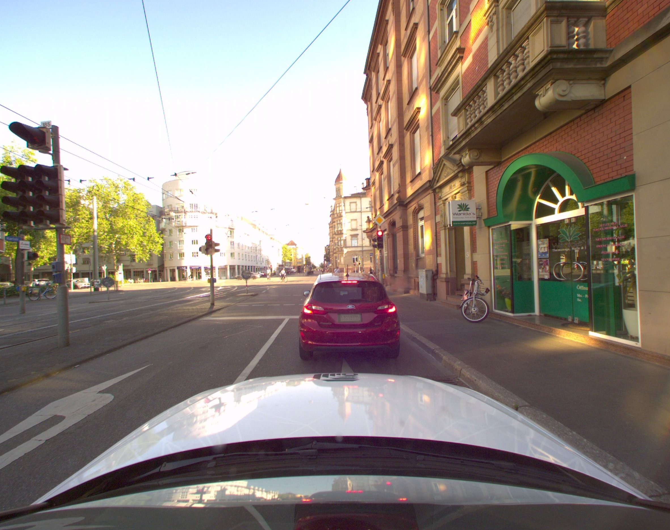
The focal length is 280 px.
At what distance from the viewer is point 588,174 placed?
4696 millimetres

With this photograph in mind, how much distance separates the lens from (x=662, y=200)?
368 centimetres

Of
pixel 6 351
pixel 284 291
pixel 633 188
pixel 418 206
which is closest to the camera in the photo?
pixel 633 188

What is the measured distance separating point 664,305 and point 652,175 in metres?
1.72

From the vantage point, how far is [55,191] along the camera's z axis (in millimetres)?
4987

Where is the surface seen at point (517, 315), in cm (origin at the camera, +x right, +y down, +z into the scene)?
(439, 120, 670)

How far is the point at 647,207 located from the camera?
3.86 m

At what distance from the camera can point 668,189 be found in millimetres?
3620

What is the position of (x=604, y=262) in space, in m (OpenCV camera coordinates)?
(4.48, -0.04, 4.66)

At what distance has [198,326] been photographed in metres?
7.62

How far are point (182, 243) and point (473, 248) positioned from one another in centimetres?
6672

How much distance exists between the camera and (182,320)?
318 inches

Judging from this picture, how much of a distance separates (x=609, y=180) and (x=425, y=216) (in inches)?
312

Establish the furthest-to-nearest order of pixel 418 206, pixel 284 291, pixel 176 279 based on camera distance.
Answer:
pixel 176 279
pixel 284 291
pixel 418 206

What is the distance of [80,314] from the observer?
1014cm

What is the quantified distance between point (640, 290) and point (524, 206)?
324 centimetres

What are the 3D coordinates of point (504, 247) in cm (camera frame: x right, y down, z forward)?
(450, -47, 742)

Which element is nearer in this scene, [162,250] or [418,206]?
[418,206]

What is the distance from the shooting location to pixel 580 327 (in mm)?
5210

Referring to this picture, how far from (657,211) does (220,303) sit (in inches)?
520

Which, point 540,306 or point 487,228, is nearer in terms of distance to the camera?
point 540,306

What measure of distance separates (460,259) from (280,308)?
7149 millimetres

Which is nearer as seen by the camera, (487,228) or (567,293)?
(567,293)
